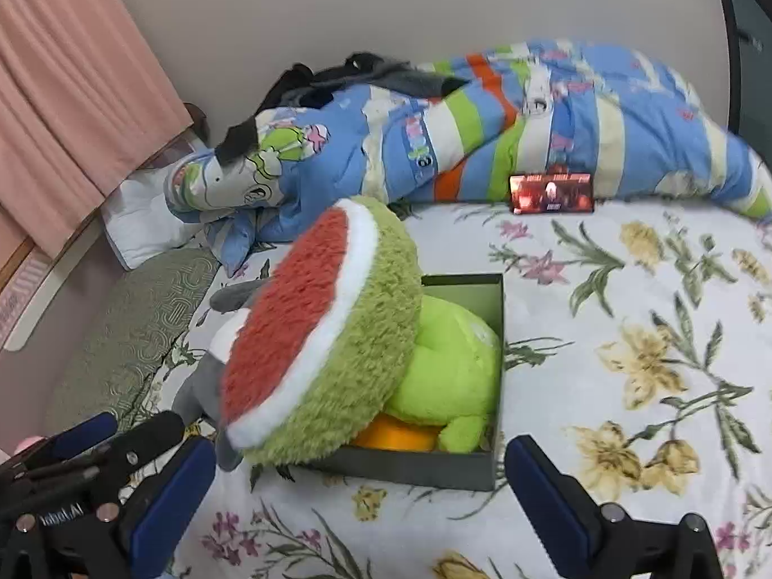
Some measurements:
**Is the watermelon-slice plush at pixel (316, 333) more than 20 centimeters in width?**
nope

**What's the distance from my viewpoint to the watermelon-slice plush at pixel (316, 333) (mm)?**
212 millimeters

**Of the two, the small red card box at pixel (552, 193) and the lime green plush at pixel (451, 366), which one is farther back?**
the small red card box

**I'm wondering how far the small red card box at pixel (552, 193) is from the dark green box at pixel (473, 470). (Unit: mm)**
502 millimeters

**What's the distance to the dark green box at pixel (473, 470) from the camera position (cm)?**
26.1 centimeters

